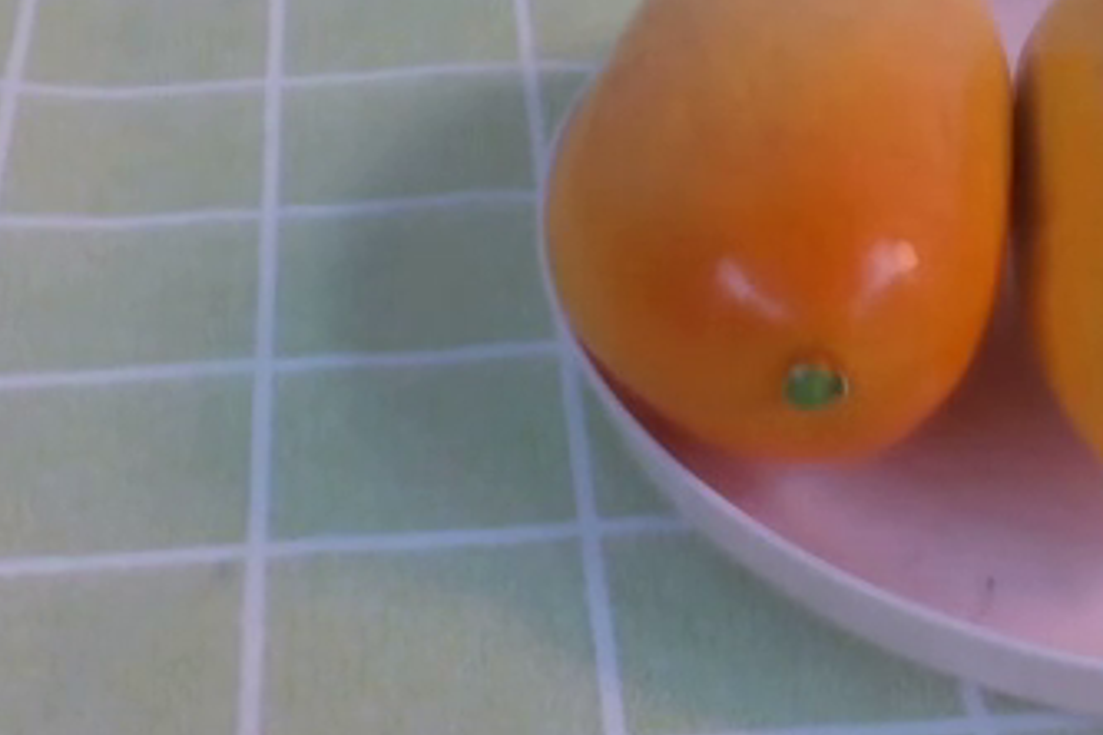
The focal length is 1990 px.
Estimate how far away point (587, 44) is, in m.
0.385
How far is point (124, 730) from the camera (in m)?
0.267
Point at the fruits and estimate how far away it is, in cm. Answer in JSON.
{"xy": [786, 177], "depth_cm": 25.6}
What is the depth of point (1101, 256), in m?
0.264
